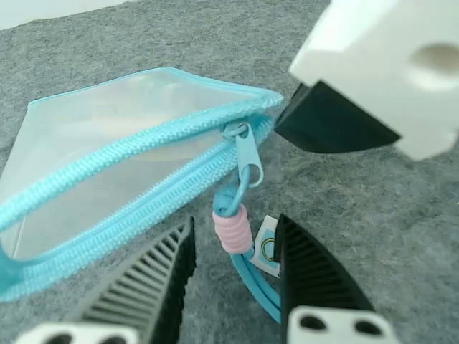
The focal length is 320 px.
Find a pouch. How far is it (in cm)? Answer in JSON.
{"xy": [110, 155], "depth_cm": 9.7}
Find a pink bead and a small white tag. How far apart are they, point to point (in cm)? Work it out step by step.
Pink bead: at (233, 231), depth ≈ 13.3 cm
Small white tag: at (262, 259), depth ≈ 19.3 cm
Difference across the image ≈ 3.3 cm
Depth difference = 19.3 - 13.3 = 6.0 cm
Total distance = sqrt(difference across the image^2 + depth difference^2) = sqrt(3.3^2 + 6.0^2) = 6.8 cm
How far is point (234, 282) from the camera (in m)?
0.188
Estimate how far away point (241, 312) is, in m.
0.179
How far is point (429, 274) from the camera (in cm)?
18.2
